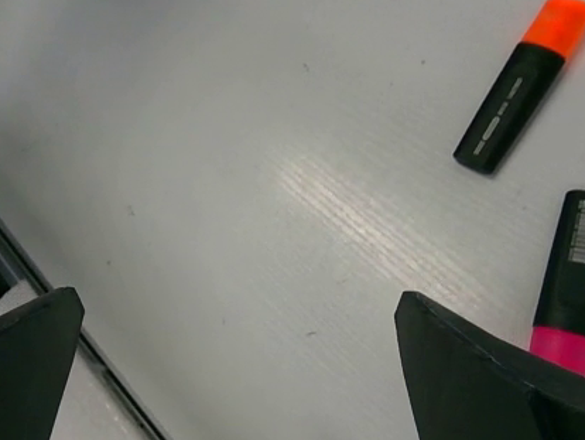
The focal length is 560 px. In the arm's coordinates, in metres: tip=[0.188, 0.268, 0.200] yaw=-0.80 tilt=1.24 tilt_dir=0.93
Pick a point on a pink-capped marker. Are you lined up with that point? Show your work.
Pink-capped marker: pixel (570, 307)
Spot straight below the gripper: (386, 364)
Gap right in the image ≈ 0.092 m
Gap up in the image ≈ 0.020 m
Image right, in the arm's axes = (cos(yaw), sin(yaw)) = (cos(-0.80), sin(-0.80)) = (0.697, -0.717)
Image up, in the arm's axes = (-sin(yaw), cos(yaw)) = (0.717, 0.697)
Move = gap right * image right + gap up * image up = 0.092 * (0.697, -0.717) + 0.020 * (0.717, 0.697) = (0.078, -0.052) m
New position = tip + move = (0.188, 0.268) + (0.078, -0.052) = (0.266, 0.216) m
Distance to move = sqrt(0.078^2 + (-0.052)^2) = 0.094 m
Lined up (within 0.02 m)? 0.094 >= 0.02, so no
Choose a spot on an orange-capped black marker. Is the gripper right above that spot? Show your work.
Orange-capped black marker: pixel (534, 65)
Spot straight below the gripper: (386, 364)
Gap right in the image ≈ 0.097 m
Gap up in the image ≈ 0.151 m
Image right, in the arm's axes = (cos(yaw), sin(yaw)) = (cos(-0.80), sin(-0.80)) = (0.697, -0.717)
Image up, in the arm's axes = (-sin(yaw), cos(yaw)) = (0.717, 0.697)
Move = gap right * image right + gap up * image up = 0.097 * (0.697, -0.717) + 0.151 * (0.717, 0.697) = (0.176, 0.036) m
New position = tip + move = (0.188, 0.268) + (0.176, 0.036) = (0.364, 0.304) m
Distance to move = sqrt(0.176^2 + 0.036^2) = 0.180 m
Lined up (within 0.02 m)? 0.180 >= 0.02, so no
